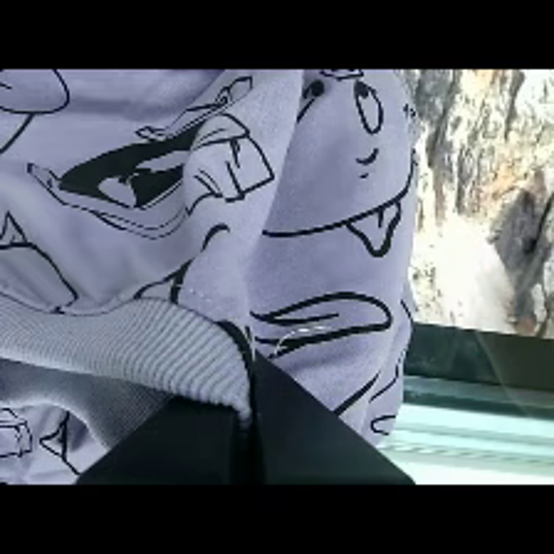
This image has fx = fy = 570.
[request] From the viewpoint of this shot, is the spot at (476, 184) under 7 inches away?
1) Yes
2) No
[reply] 2
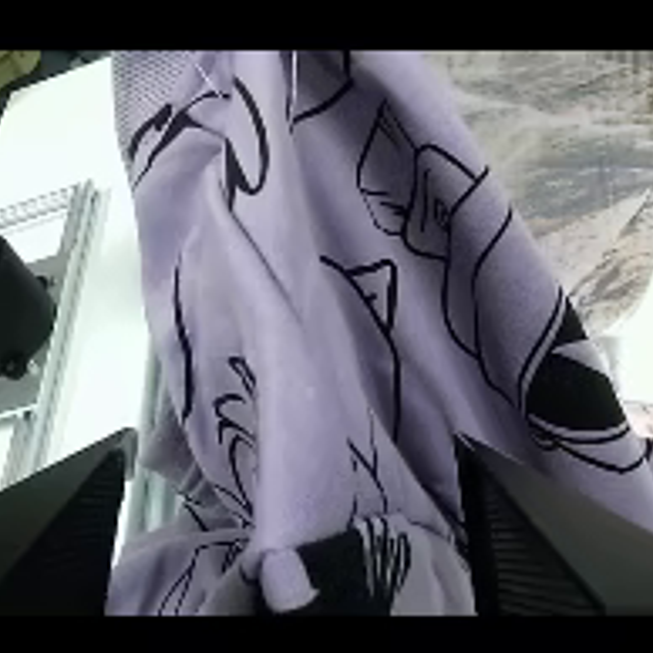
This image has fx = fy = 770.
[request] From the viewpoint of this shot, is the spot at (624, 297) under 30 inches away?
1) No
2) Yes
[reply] 2
